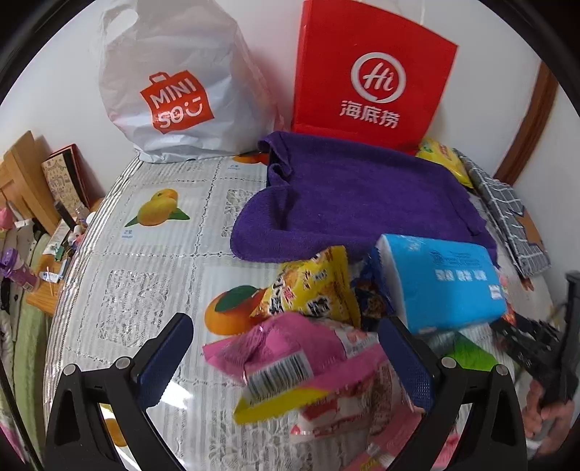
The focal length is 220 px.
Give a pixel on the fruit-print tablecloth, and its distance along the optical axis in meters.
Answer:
(152, 261), 0.202 meters

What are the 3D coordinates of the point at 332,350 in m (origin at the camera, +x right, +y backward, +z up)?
(0.026, -0.113, -0.055)

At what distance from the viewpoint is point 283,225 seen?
0.770 feet

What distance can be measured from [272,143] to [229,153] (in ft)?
0.250

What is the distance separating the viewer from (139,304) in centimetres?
17.4

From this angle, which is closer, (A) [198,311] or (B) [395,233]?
(A) [198,311]

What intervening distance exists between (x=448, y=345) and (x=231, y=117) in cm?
37.0

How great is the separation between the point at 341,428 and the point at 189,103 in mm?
380

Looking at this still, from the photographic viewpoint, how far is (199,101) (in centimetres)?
22.5

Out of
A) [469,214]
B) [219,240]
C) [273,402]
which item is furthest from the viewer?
[469,214]

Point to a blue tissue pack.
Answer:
[439,283]

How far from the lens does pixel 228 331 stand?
17.3 centimetres

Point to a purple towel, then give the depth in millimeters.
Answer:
(355, 196), 284 millimeters

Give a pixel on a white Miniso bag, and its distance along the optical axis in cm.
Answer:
(181, 91), 20.9 cm

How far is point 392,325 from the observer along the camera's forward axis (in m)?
0.092

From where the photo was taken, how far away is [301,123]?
1.001 feet

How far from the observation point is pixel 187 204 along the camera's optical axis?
25.2 cm

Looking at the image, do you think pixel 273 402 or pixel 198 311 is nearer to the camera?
pixel 273 402

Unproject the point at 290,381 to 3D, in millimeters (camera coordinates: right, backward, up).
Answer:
(2, -100, -66)

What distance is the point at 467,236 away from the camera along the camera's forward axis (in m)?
0.257

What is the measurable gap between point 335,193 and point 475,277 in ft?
0.659

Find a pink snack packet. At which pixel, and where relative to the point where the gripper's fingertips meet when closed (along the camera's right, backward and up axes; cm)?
(308, 373), offset (1.2, 2.7, -2.9)

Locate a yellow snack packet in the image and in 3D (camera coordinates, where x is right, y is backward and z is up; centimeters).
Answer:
(315, 286), at (2.0, -14.8, -2.4)
